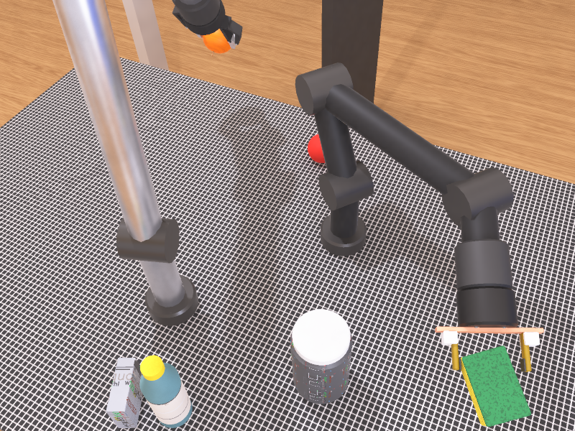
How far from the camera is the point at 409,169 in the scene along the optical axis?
80.6 centimetres

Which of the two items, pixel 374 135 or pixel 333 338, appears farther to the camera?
pixel 374 135

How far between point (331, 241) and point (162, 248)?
336mm

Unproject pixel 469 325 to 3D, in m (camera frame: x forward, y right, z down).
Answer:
(0.703, 0.233, 0.141)

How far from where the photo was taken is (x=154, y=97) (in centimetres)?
136.0

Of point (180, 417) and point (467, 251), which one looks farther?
point (180, 417)

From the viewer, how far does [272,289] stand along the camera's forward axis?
982mm

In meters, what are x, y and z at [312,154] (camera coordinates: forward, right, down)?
(1.156, 0.052, -0.128)

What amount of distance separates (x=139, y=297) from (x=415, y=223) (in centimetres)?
53.5

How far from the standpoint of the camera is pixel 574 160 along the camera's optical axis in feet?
7.488

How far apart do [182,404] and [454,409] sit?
15.96 inches

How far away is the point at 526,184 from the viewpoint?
112.0cm

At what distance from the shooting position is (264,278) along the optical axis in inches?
39.30

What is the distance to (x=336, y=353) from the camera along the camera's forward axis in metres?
0.739

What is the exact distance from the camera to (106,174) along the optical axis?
1190 millimetres

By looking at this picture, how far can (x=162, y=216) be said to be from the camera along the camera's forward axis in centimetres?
110.5

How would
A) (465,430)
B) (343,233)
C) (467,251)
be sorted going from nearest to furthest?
(467,251)
(465,430)
(343,233)

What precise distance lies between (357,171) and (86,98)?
44.8 cm

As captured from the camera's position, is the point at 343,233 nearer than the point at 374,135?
No

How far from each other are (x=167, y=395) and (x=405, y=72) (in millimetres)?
2316

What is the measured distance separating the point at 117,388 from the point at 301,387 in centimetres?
26.9

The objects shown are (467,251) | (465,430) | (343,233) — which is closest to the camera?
(467,251)

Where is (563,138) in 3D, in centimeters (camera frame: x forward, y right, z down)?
(236.9, 119.0, -33.0)
